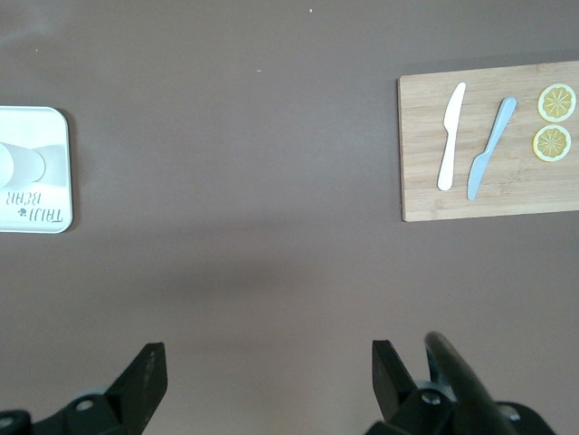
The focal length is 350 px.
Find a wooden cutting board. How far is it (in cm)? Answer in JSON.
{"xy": [426, 181], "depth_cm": 58.7}
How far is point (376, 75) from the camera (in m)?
0.576
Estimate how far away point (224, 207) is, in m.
0.613
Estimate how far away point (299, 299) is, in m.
0.628
